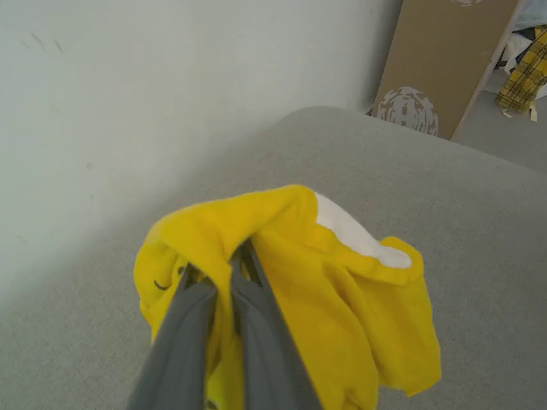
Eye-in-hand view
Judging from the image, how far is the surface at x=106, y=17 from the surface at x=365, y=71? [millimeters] Around 833 mm.
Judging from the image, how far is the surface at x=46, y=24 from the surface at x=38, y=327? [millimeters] Around 321 mm.
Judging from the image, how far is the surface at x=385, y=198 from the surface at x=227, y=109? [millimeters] Around 325 mm.
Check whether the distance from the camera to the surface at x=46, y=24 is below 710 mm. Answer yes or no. Yes.
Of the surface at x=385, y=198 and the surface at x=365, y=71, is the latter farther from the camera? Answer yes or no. Yes.
